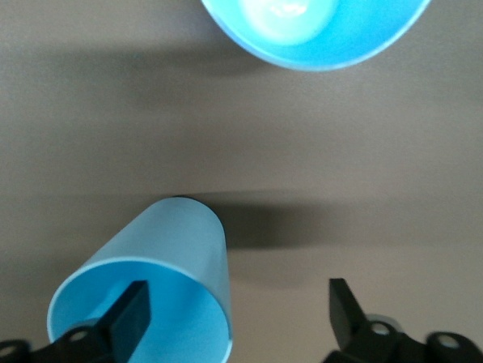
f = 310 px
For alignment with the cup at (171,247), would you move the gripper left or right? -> left
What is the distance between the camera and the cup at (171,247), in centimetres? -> 14.0 cm
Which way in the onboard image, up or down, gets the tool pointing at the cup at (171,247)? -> up
